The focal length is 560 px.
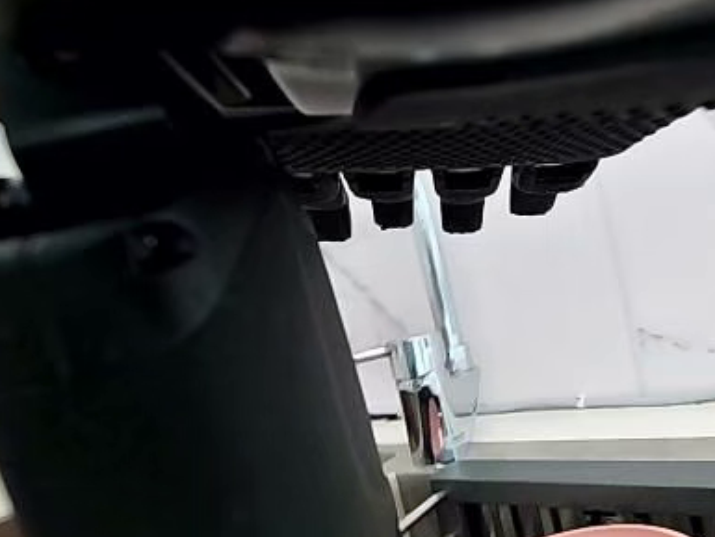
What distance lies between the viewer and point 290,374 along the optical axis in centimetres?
5.2

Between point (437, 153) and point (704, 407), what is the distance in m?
0.428

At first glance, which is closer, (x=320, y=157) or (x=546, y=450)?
(x=320, y=157)

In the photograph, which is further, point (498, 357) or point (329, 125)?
point (498, 357)

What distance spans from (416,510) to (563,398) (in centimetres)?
17.9

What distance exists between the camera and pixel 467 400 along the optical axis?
506mm

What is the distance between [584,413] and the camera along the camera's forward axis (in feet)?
1.509

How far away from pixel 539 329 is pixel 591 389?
67 mm

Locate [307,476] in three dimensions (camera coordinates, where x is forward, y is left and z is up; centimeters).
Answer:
(5.2, 0.5, -1.9)

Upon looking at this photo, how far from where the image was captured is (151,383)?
0.156 ft

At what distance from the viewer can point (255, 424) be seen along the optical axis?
50mm

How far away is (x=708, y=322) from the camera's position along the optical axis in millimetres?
400

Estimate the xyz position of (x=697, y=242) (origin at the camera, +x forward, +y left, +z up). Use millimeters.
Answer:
(402, -253, 20)

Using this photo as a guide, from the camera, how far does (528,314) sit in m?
0.490

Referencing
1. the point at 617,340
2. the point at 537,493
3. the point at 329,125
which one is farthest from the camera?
the point at 617,340

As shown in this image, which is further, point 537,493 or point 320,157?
point 537,493

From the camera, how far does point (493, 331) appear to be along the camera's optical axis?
51.3cm

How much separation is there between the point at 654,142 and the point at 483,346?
0.739 feet

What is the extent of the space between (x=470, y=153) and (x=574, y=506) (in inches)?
12.06

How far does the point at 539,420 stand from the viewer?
1.539ft

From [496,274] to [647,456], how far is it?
21.1 centimetres

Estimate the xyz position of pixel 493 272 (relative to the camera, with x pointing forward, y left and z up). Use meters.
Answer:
(0.509, -0.124, -0.004)

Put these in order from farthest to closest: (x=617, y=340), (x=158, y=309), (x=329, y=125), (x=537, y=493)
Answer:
(x=617, y=340) → (x=537, y=493) → (x=329, y=125) → (x=158, y=309)
